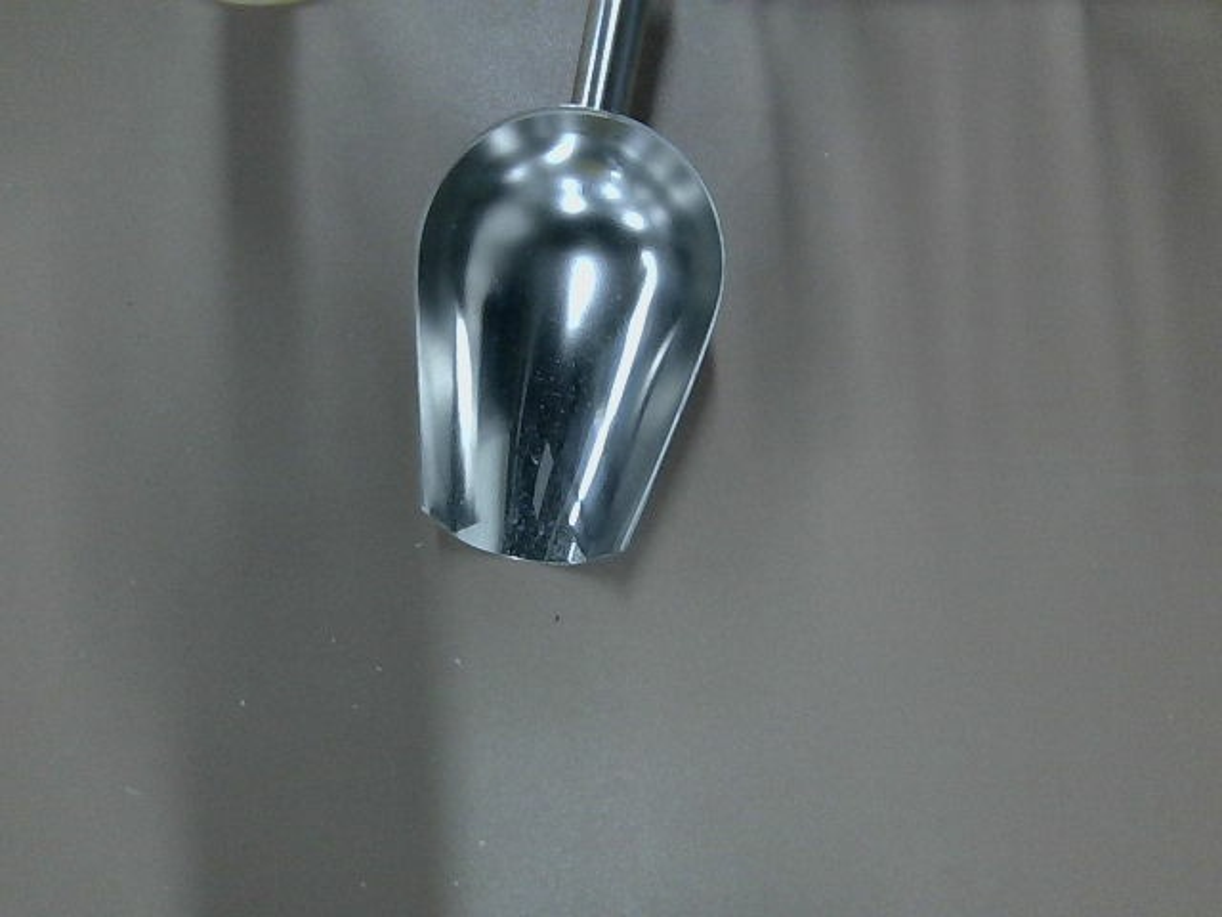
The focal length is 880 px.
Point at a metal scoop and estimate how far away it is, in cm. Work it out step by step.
Pixel: (569, 239)
Edges: (570, 106), (570, 562)
Size in the image = 562 - 106 = 456 px
Actual size: about 14.5 cm
Distance from the camera = focal length * actual size / size in the image = 880 * 14.5 / 456 = 28.0 cm
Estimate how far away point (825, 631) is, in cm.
31.7
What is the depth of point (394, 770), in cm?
30.8
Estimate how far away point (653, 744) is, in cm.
31.3
